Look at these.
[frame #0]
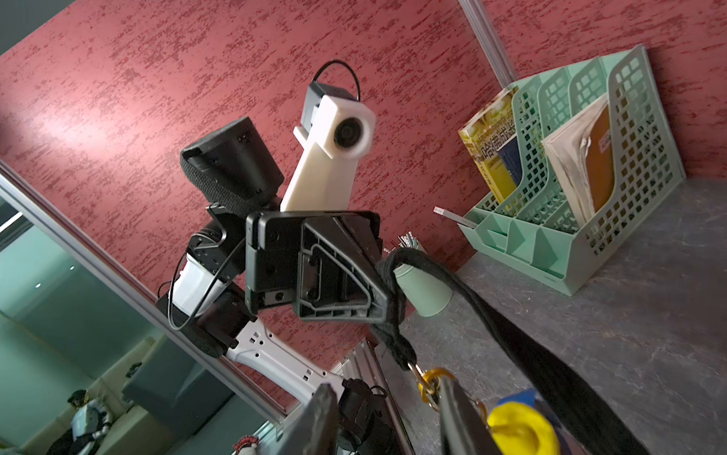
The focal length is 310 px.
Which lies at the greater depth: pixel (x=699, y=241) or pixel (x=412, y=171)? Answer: pixel (x=412, y=171)
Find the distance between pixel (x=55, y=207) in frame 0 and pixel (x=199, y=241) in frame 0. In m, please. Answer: around 0.593 m
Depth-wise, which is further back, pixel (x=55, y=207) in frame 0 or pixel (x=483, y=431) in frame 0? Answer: pixel (x=55, y=207) in frame 0
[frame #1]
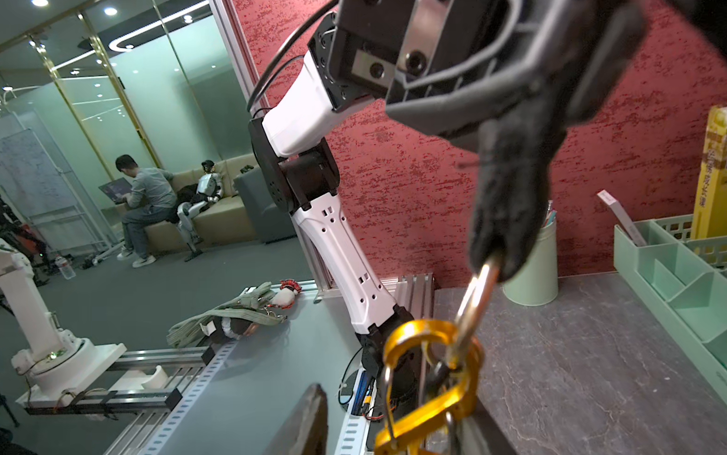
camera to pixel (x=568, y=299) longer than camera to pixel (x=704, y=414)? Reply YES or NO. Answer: YES
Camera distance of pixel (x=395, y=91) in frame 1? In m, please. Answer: around 0.108 m
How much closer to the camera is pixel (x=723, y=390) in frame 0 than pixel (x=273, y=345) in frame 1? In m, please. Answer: 0.400 m
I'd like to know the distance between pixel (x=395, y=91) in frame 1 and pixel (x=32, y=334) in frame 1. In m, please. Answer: around 1.016 m
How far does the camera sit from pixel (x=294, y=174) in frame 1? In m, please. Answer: around 0.432 m
